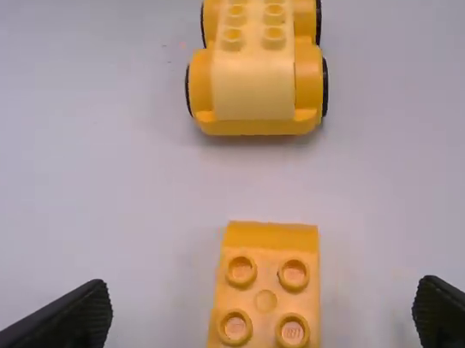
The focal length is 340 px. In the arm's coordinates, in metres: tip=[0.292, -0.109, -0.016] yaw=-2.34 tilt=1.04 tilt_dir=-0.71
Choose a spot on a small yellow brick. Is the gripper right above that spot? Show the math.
Small yellow brick: at (265, 301)
Spot straight below the gripper: (264, 299)
Offset right in the picture ≈ 0.000 m
Offset up in the picture ≈ 0.000 m
Picture right, in the arm's axes = (cos(yaw), sin(yaw)) = (cos(-2.34), sin(-2.34)) = (-0.696, -0.718)
Picture up, in the arm's axes = (-sin(yaw), cos(yaw)) = (0.718, -0.696)
Move = offset right * picture right + offset up * picture up = 0.000 * (-0.696, -0.718) + 0.000 * (0.718, -0.696) = (0.000, 0.000) m
New position = tip + move = (0.292, -0.109) + (0.000, 0.000) = (0.292, -0.109) m
Distance to move = sqrt(0.000^2 + 0.000^2) = 0.000 m
Lined up (within 0.02 m)? 0.000 < 0.02, so yes
